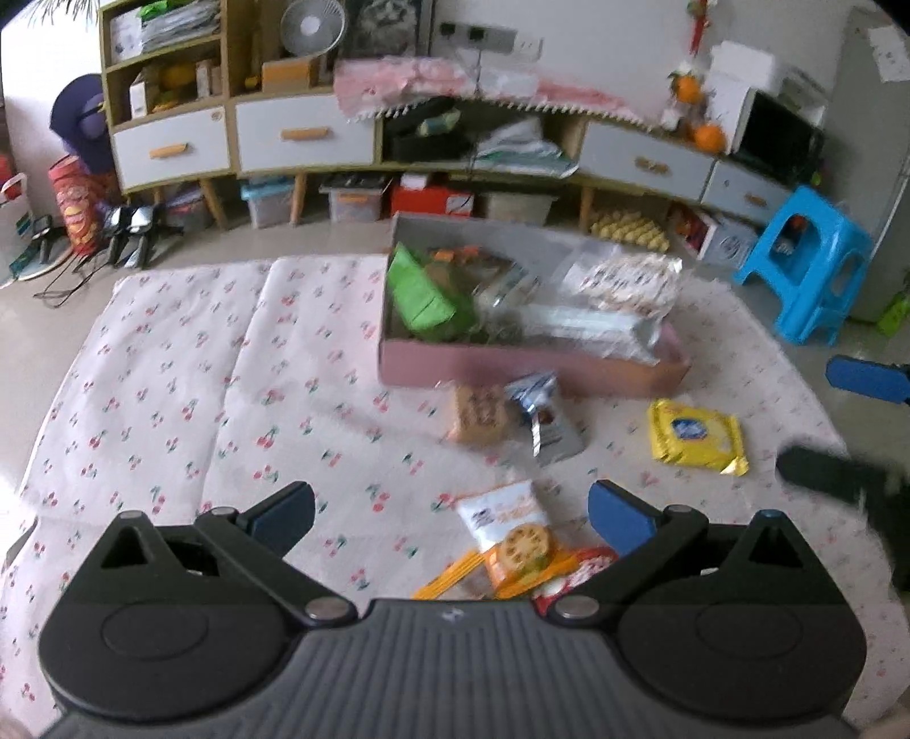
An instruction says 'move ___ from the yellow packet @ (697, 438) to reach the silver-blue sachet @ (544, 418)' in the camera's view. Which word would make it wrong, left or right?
Right
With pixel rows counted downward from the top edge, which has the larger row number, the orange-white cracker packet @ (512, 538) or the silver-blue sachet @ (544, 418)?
The orange-white cracker packet
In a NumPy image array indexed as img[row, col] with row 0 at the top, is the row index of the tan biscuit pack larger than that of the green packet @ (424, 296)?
Yes
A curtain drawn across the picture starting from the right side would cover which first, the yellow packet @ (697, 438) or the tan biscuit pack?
The yellow packet
